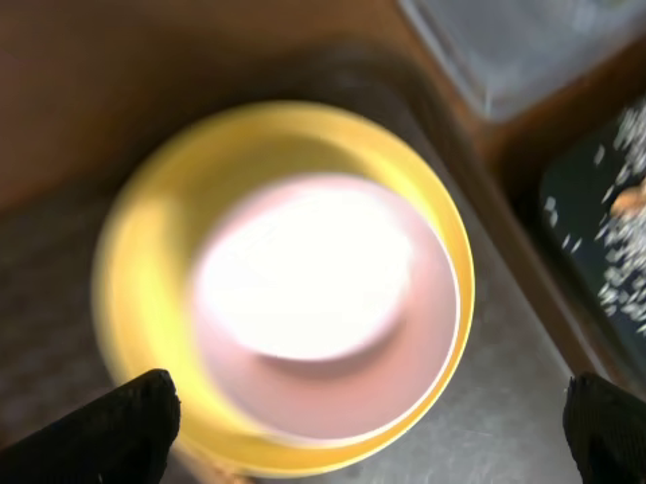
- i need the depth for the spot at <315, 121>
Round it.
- 24cm
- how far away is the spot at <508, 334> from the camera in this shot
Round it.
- 25cm
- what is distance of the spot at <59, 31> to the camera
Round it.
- 25cm
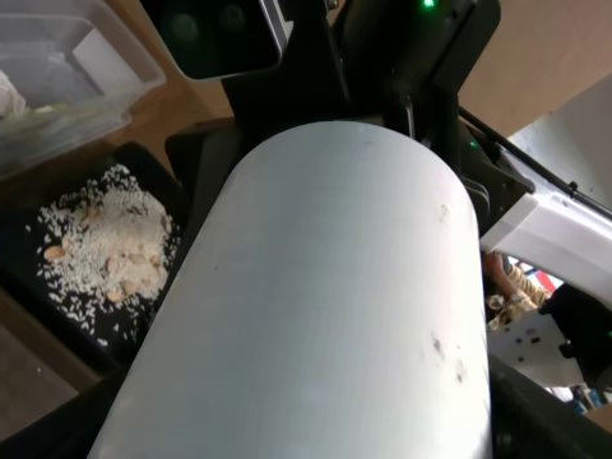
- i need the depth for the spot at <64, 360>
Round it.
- 36cm
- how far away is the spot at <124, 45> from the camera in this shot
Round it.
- 55cm
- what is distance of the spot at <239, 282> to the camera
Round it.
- 7cm
